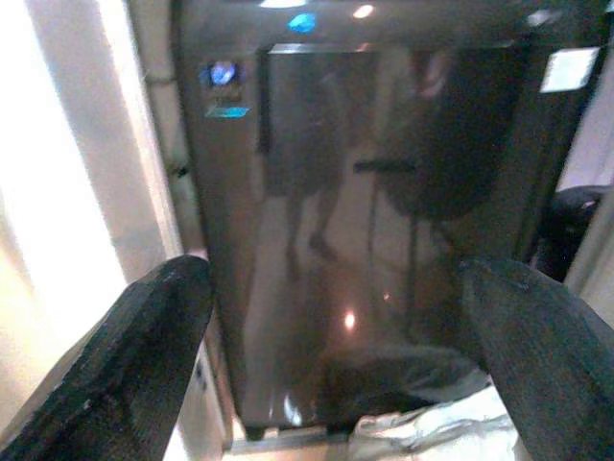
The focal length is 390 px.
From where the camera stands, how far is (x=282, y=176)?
17.07 inches

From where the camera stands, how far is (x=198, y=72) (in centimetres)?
36.1

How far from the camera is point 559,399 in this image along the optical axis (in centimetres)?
6.6

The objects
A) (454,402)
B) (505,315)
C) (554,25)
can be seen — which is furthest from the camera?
(454,402)

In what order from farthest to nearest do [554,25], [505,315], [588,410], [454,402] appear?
[454,402] > [554,25] > [505,315] > [588,410]

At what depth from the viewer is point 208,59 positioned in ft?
1.171

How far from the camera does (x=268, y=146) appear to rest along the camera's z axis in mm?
411

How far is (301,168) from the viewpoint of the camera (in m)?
0.433

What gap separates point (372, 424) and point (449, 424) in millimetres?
141

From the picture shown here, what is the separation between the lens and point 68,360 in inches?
2.49

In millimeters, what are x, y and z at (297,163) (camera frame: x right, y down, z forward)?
(-14, -73, 430)

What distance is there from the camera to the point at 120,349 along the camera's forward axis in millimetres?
64

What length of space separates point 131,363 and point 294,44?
14.24 inches

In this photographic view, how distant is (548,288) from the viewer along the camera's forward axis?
76 mm

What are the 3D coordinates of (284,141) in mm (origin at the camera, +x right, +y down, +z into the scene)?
(-27, -94, 413)

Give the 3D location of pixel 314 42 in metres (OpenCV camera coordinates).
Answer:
(0.004, -0.177, 0.369)

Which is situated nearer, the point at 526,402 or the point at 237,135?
the point at 526,402

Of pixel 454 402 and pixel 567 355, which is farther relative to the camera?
pixel 454 402

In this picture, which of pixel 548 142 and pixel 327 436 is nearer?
pixel 548 142

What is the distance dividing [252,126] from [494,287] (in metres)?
0.346

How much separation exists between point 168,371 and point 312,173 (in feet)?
1.237

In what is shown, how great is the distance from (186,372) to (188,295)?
1.6 centimetres
